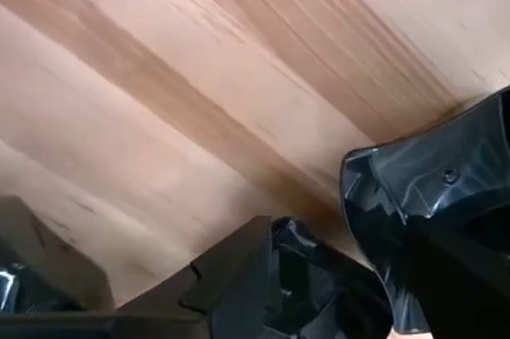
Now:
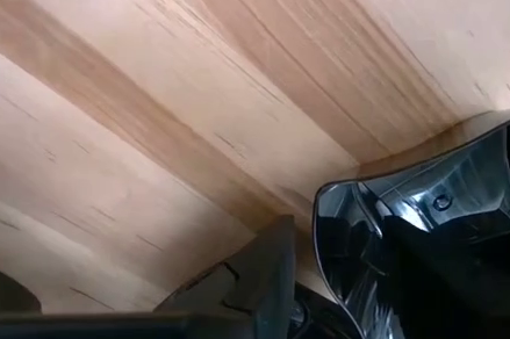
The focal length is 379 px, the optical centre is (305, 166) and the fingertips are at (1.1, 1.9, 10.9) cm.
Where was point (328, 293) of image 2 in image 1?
[361, 258]
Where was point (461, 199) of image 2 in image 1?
[467, 172]
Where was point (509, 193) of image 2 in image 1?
[509, 164]
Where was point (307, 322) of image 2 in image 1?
[336, 289]
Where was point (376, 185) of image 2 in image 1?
[390, 159]
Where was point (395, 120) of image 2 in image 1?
[404, 105]
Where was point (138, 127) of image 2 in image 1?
[192, 120]
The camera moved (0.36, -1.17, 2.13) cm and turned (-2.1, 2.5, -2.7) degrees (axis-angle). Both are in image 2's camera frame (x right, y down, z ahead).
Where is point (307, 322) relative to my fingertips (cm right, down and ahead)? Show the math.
Match in image 1: (336, 289)
Lens distortion: small
With the camera's turn undone = (336, 289) rotated by (2.1, -2.5, 2.7) degrees = (314, 274)
Shift in y = 274 - 322 = -48 px
Pixels from centre = 274 - 166 = 108 px
Depth = (focal length * move down - pixels from centre * move ahead) / shift = (379 * (-1.17) - 108 * 2.13) / (-48) = (-443.43 - 230.04) / (-48) = -673.47 / (-48) = 14.0 cm
Right of the camera = (x - centre x) * depth / focal length = (307 - 305) * 14.0 / 379 = 0.1 cm
Down from the camera = (y - centre y) * depth / focal length = (322 - 166) * 14.0 / 379 = 5.8 cm
Offset = (right, down, depth) - fingertips = (0.1, 5.8, 14.0) - (1.1, 1.9, 10.9) = (-1.0, 3.9, 3.1) cm
If I closed now, would that point be between the fingertips? no
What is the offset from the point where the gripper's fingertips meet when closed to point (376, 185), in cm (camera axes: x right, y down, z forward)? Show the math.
Match in image 1: (390, 159)
Lens distortion: small
With the camera's turn undone = (390, 159) rotated by (2.1, -2.5, 2.7) degrees = (373, 149)
Shift in y = 149 - 185 = -36 px
Pixels from centre = 149 - 166 = -17 px
Depth = (focal length * move down - pixels from centre * move ahead) / shift = (379 * (-1.17) - (-17) * 2.13) / (-36) = (-443.43 - (-36.21)) / (-36) = -407.22 / (-36) = 11.3 cm
Right of the camera = (x - centre x) * depth / focal length = (376 - 305) * 11.3 / 379 = 2.1 cm
Down from the camera = (y - centre y) * depth / focal length = (185 - 166) * 11.3 / 379 = 0.6 cm
Offset = (right, down, depth) - fingertips = (2.1, 0.6, 11.3) - (1.1, 1.9, 10.9) = (1.0, -1.3, 0.4) cm
If I closed now, would that point be between the fingertips? maybe
